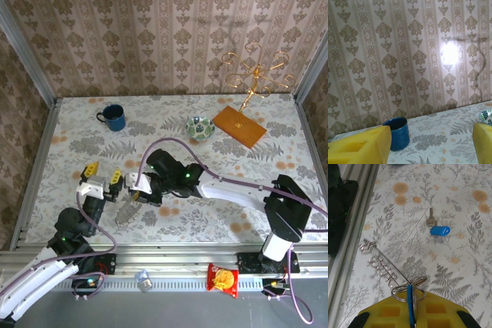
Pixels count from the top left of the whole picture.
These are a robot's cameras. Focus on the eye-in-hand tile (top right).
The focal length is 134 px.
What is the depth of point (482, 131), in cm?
7.7
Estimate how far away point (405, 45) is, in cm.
61.1
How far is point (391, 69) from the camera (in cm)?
61.9
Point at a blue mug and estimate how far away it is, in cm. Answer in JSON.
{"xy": [396, 132], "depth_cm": 43.3}
